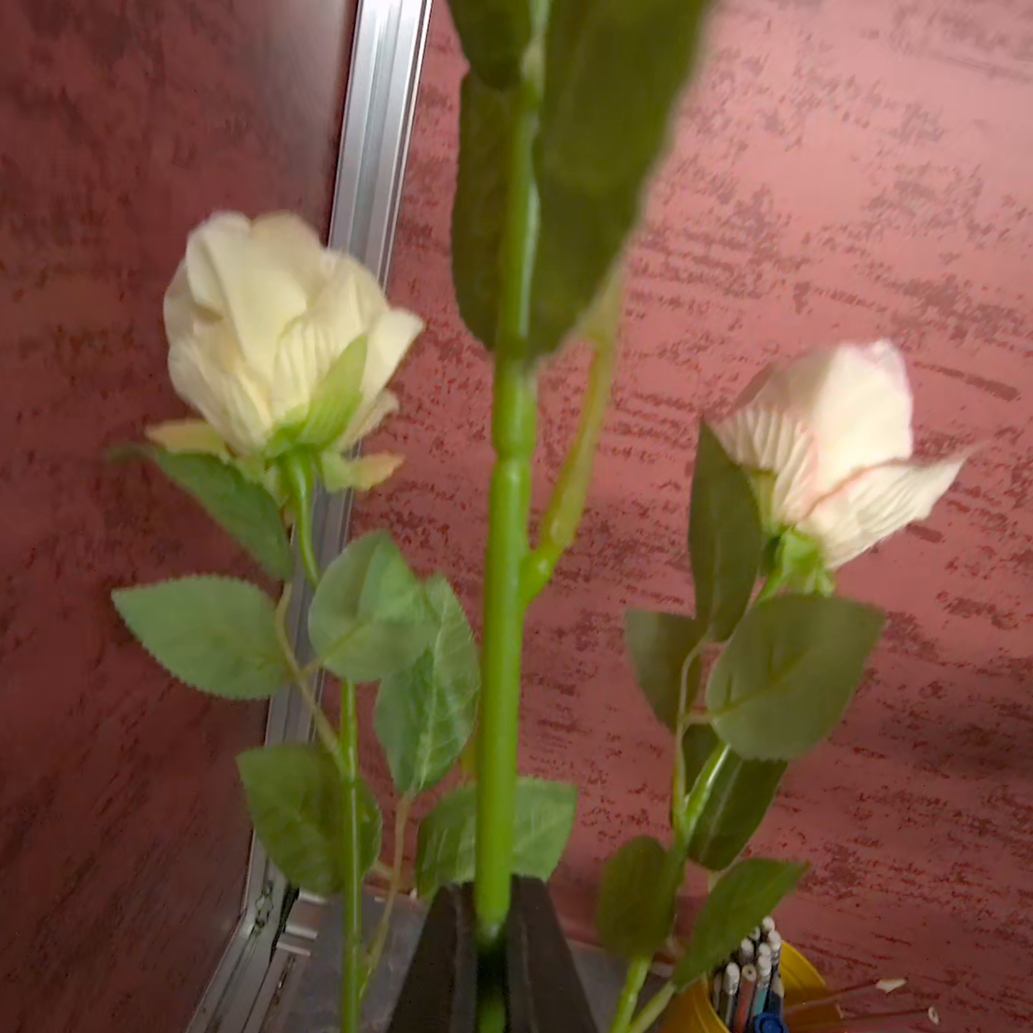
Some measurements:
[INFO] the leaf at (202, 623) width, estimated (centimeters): 3.7
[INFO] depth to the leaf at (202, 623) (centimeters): 18.4
